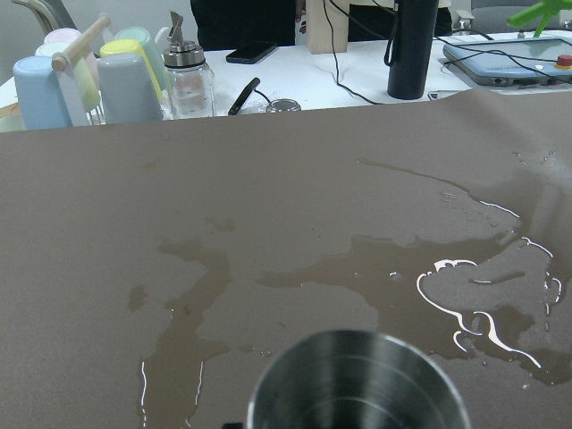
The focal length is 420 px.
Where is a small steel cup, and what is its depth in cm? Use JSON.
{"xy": [342, 379], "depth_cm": 11.8}
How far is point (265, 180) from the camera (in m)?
0.39
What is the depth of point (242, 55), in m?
1.04
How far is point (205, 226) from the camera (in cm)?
33.3
